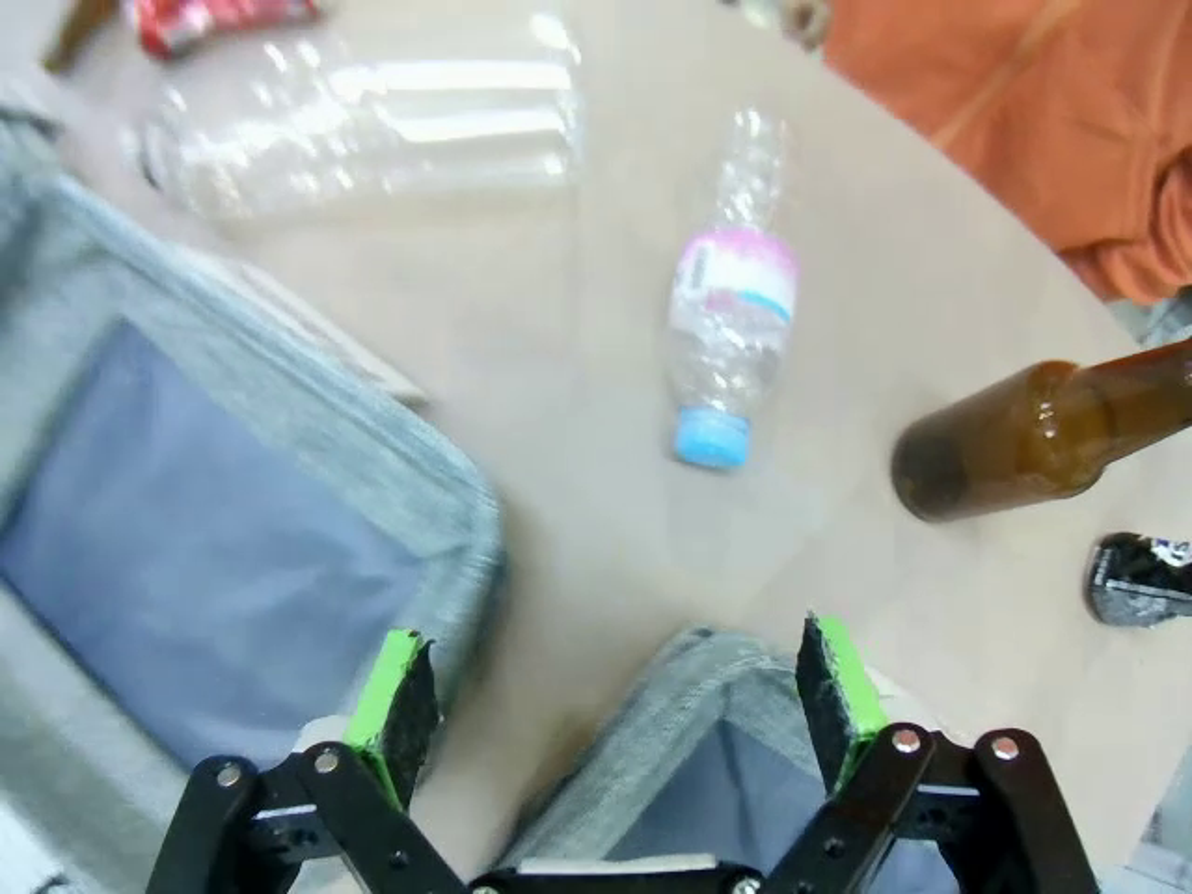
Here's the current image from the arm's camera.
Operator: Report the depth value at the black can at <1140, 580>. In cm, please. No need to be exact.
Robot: approximately 28 cm
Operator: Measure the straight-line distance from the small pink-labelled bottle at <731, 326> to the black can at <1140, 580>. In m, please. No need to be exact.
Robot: approximately 0.27 m
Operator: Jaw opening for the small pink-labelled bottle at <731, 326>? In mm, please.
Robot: approximately 54 mm
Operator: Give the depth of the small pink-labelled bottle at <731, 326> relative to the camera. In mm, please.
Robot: approximately 279 mm
